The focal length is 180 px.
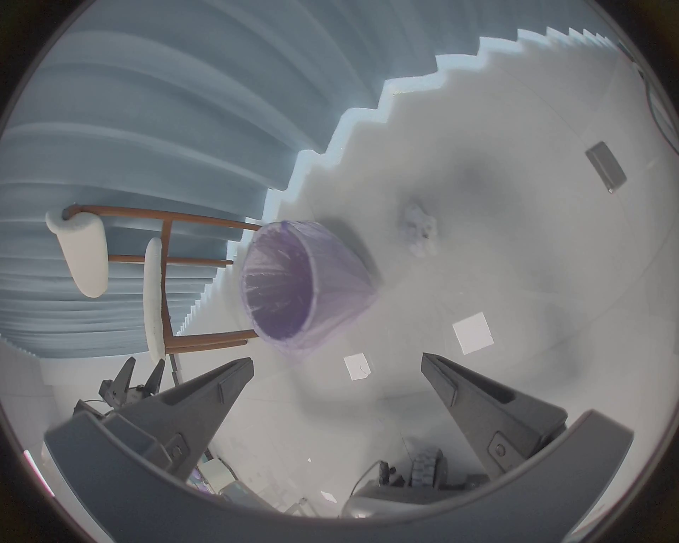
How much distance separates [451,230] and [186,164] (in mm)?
785

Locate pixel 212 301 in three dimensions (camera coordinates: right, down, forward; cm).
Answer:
(-89.5, 20.8, 112.4)

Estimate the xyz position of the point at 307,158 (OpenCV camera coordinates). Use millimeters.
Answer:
(-123, -439, 641)

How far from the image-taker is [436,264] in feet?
1.313

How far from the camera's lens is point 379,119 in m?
0.469

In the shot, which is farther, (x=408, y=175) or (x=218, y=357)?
(x=218, y=357)

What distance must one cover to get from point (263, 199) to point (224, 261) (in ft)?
1.353

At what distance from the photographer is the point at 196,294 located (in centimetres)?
117.4

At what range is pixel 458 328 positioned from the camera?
369mm

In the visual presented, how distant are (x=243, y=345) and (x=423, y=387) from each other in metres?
0.877

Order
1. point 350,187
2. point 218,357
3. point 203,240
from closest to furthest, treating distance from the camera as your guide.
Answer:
point 350,187, point 203,240, point 218,357

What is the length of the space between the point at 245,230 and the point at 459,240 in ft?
2.926

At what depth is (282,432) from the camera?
0.707 meters

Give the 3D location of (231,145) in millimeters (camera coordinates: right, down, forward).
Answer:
(-322, -376, 429)

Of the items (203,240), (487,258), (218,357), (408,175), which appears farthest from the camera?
(218,357)

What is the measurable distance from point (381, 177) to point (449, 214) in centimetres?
21.2

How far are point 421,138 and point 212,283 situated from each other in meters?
1.362

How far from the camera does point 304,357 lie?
0.650 m

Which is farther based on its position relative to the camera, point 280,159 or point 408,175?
point 280,159

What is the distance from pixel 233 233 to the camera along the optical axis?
81.3 cm

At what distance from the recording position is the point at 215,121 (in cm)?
35.5

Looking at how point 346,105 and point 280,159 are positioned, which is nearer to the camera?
point 346,105

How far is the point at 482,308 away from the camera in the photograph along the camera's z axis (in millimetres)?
339
